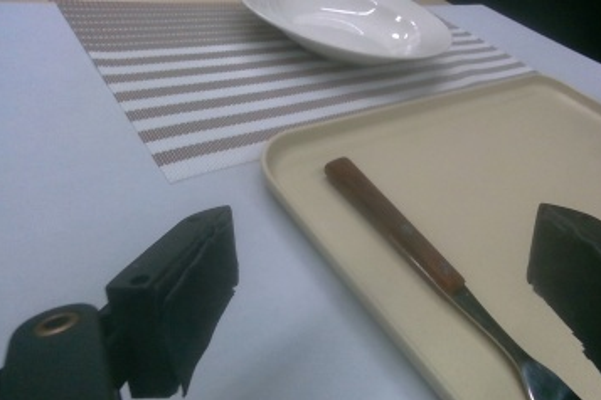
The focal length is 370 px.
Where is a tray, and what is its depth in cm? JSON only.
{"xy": [473, 153], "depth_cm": 27.7}
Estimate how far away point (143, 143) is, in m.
0.209
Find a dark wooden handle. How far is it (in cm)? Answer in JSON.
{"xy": [351, 180], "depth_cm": 20.8}
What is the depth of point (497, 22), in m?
0.584
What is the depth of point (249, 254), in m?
0.173
